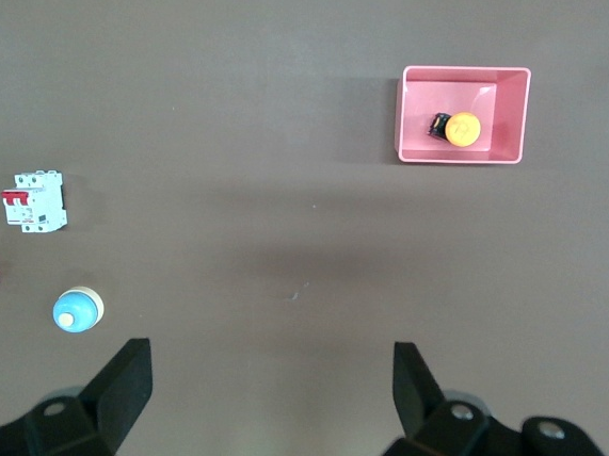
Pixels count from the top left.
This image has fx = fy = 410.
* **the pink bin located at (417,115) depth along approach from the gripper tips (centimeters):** 39.6
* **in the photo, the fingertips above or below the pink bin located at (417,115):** below
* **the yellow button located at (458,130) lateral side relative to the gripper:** right
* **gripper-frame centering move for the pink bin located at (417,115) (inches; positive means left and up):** (-6.5, 5.1)
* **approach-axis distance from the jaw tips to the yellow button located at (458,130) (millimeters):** 316
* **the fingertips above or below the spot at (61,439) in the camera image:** above
